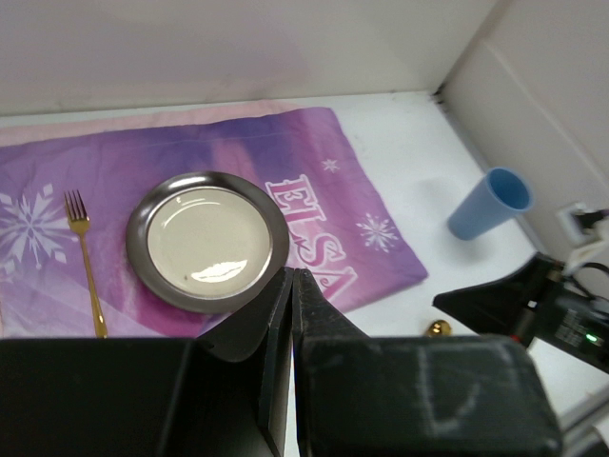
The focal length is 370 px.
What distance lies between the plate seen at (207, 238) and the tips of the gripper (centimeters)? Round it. It's 41 cm.
